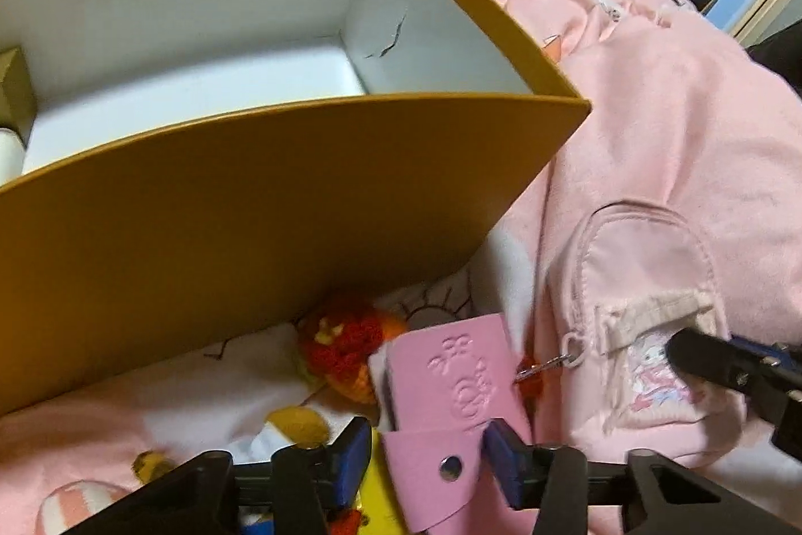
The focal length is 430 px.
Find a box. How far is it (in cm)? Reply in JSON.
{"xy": [259, 130], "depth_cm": 7.7}
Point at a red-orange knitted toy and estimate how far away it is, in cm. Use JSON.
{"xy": [338, 336], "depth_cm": 15.4}
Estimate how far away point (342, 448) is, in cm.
10.6
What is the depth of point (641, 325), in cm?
15.7
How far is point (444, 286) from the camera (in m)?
0.21
